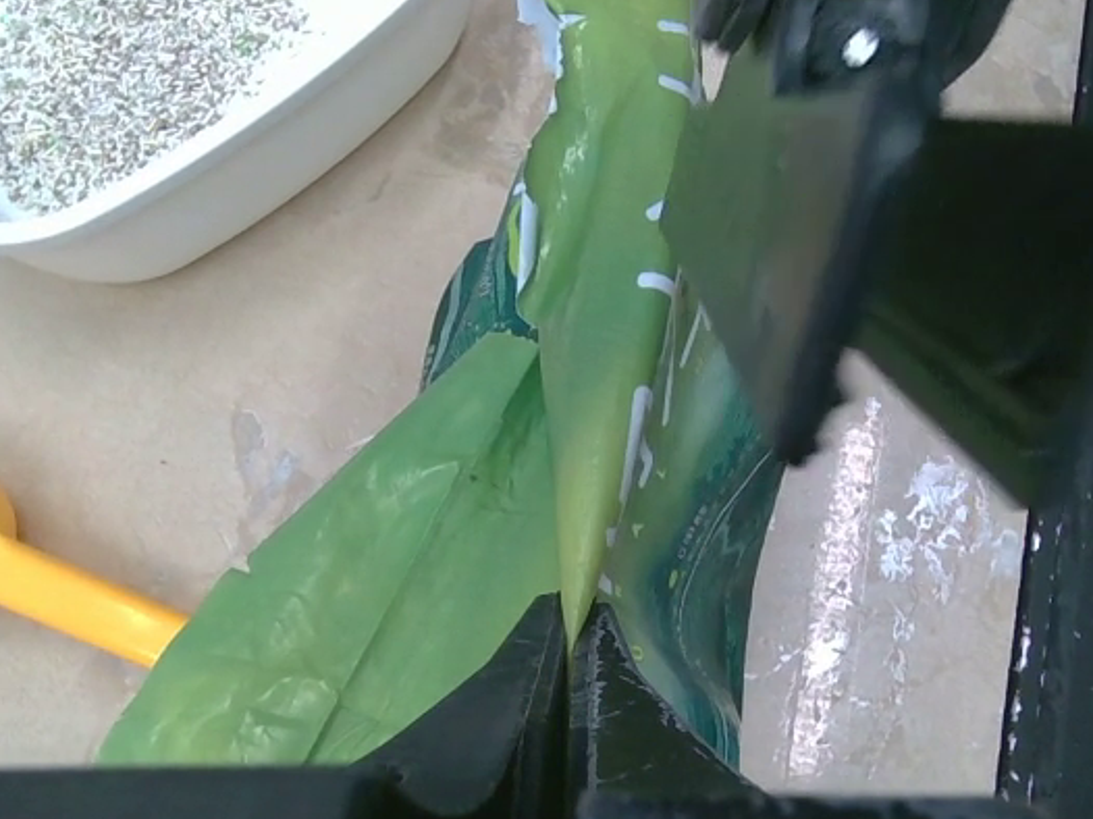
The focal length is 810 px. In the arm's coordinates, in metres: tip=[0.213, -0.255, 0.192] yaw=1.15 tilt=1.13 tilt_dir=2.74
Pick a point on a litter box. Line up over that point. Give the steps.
Litter box: at (146, 225)
Going straight down, the gripper lands at: (575, 620)
Offset right in the image: about -0.177 m
Offset up in the image: about 0.165 m
Image right, in the arm's axes = (cos(yaw), sin(yaw)) = (cos(1.15), sin(1.15)) = (0.408, 0.913)
Image up, in the arm's axes = (-sin(yaw), cos(yaw)) = (-0.913, 0.408)
Move = offset right * image right + offset up * image up = -0.177 * (0.408, 0.913) + 0.165 * (-0.913, 0.408) = (-0.223, -0.094) m
New position = tip + move = (0.213, -0.255) + (-0.223, -0.094) = (-0.010, -0.349) m
Distance to move = sqrt((-0.223)^2 + (-0.094)^2) = 0.242 m
Already lined up (within 0.02 m)? 0.242 >= 0.02, so no
